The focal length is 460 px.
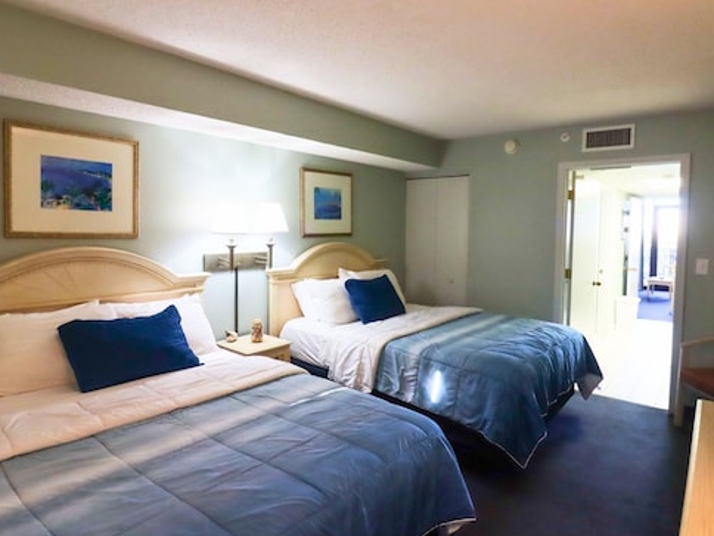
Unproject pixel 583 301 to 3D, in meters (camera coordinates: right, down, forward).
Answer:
(2.50, 0.37, 5.03)

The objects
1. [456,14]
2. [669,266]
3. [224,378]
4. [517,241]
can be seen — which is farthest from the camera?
[669,266]

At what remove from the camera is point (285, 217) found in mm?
3968

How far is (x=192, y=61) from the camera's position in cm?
260

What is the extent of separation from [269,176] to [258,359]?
172cm

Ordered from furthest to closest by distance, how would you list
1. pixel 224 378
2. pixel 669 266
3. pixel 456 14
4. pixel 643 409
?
1. pixel 669 266
2. pixel 643 409
3. pixel 224 378
4. pixel 456 14

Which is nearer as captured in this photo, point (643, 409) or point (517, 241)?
point (643, 409)

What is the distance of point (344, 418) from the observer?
6.44ft

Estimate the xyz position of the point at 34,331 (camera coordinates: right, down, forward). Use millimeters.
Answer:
(-1606, 314, 2291)

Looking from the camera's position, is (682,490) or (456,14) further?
(682,490)

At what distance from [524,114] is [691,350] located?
91.1 inches

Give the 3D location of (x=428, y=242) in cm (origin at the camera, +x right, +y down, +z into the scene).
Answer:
(82, -29, 519)

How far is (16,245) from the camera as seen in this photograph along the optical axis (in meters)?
2.51

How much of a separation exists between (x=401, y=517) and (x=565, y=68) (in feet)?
8.26

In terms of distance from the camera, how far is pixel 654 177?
614 cm

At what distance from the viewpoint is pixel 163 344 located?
245 cm

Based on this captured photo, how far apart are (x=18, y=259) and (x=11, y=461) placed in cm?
131

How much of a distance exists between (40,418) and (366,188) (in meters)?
3.54

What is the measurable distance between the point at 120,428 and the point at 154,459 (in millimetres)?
339

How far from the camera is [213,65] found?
8.78ft

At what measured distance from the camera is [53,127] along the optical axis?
2.57 metres

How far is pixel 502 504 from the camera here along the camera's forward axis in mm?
2499
